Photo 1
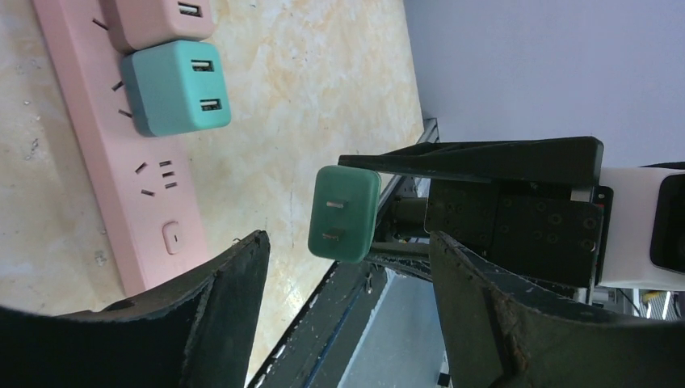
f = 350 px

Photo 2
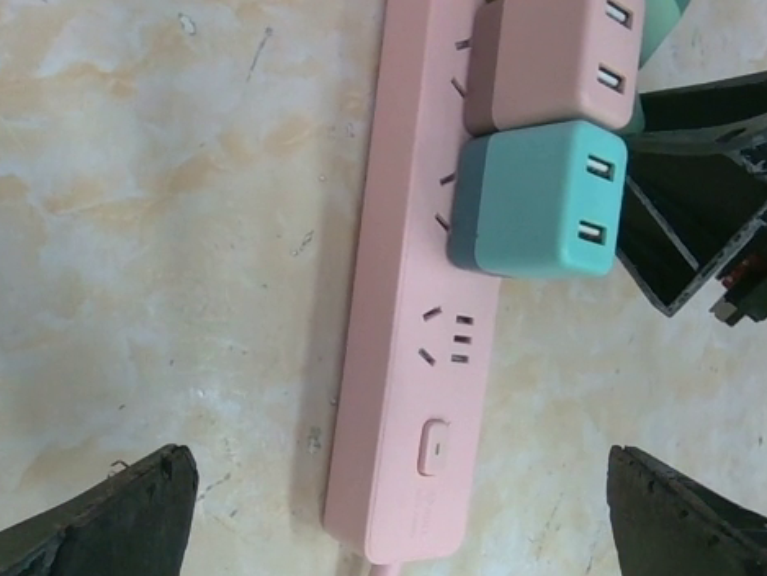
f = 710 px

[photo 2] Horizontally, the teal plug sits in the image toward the right.
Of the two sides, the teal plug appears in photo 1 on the left.
